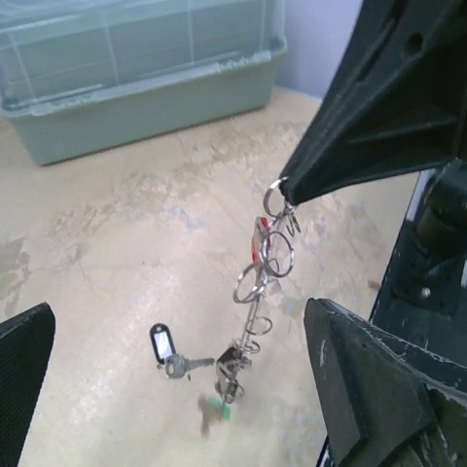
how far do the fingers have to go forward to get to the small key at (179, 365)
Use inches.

Approximately 4.5 in.

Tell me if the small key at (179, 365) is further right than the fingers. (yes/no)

no

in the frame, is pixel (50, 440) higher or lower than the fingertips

Lower.

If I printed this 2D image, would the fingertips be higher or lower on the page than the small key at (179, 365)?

Higher.

